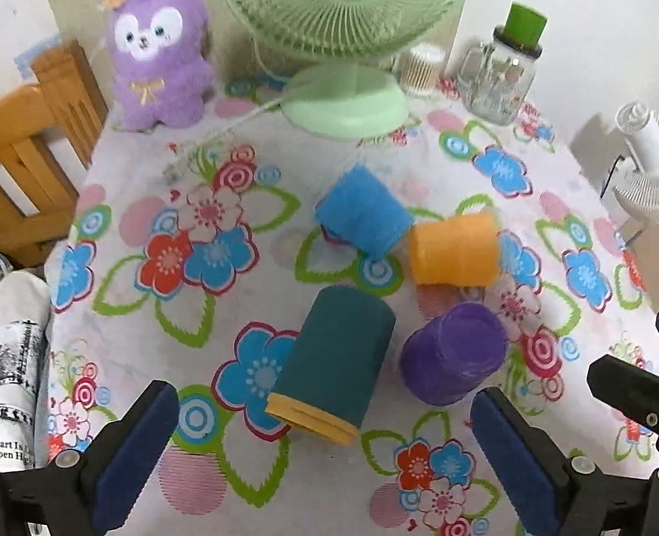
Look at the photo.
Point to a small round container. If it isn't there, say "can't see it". 420,65
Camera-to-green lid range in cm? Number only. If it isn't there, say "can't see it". 33.4
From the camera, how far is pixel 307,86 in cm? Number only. 43.7
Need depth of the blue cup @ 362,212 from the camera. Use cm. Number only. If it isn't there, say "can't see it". 29.9
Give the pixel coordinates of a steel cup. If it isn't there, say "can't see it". can't see it
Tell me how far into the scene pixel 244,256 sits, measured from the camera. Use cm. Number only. 33.4
